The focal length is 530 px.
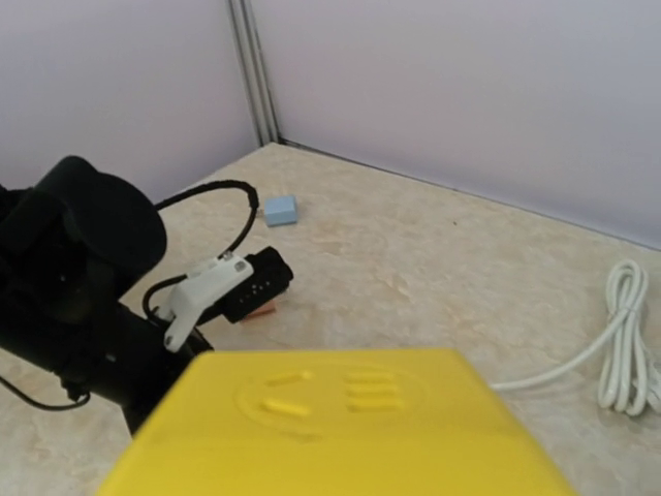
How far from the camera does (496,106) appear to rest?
63.6 cm

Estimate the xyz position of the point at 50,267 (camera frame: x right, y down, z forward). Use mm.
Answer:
(-133, 9, 238)

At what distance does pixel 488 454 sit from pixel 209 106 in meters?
0.91

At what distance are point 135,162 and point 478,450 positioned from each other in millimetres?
845

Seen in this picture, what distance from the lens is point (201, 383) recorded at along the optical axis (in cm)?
8.7

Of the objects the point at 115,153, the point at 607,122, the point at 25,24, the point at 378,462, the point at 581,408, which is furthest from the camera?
the point at 115,153

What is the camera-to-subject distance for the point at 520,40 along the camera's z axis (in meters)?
0.57

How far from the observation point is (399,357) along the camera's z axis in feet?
0.33

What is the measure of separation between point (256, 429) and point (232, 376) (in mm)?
21

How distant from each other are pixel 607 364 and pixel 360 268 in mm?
287

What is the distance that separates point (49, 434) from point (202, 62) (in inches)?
25.18

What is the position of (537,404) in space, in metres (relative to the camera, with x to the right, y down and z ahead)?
(0.176, 0.130, 0.410)

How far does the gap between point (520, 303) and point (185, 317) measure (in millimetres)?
347

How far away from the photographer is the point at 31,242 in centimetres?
23.4

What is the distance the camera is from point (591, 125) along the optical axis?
1.827ft

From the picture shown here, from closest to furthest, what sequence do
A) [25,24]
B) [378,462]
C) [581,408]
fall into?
[378,462] < [581,408] < [25,24]

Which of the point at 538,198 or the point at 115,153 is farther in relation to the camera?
the point at 115,153

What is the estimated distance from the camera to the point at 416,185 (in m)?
0.74

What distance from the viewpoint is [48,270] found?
9.39 inches

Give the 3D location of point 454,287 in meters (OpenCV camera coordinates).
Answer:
(0.137, 0.042, 0.548)

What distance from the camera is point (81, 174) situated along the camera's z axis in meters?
0.24

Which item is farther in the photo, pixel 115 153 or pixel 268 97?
pixel 268 97
